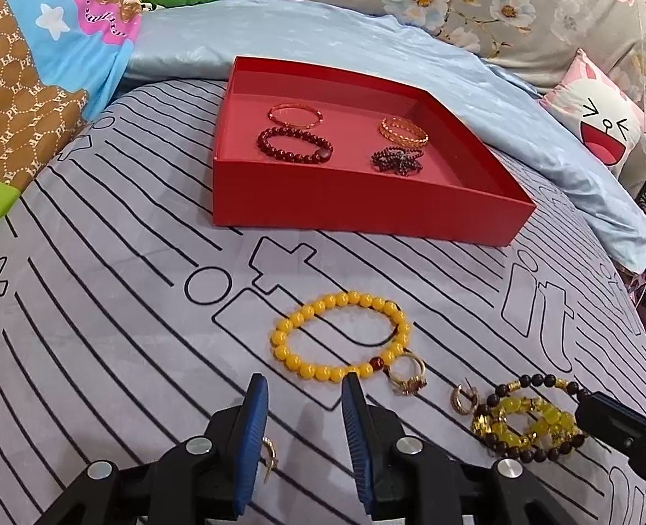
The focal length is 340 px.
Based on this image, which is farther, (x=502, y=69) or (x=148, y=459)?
(x=502, y=69)

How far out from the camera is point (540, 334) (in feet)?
0.699

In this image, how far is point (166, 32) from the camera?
0.400 metres

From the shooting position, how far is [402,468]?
0.220 ft

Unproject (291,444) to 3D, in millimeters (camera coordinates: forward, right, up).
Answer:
(132, -13, -79)

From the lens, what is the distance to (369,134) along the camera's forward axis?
1.142 feet

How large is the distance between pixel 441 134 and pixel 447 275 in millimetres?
212

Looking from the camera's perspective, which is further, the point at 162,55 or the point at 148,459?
the point at 162,55

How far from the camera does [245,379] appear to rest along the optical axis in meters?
0.146

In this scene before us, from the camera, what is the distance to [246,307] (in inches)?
6.76

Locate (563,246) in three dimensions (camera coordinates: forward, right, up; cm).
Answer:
(31.4, 27.5, 2.5)

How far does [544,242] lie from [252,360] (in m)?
0.318

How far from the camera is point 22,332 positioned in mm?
123

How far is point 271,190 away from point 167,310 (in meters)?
0.088

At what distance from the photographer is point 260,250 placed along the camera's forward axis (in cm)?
20.0

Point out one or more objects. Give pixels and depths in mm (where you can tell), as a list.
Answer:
- small gold earring (462, 399): 164 mm
- pink cartoon pillow (599, 109)
- light blue quilt (303, 44): 462 mm
- dark-and-yellow bead bracelet (528, 421)
- red tray (358, 202): 207 mm
- gold ring (407, 374)

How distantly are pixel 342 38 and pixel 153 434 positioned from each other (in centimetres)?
71.4

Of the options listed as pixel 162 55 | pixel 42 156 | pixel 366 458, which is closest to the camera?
pixel 366 458
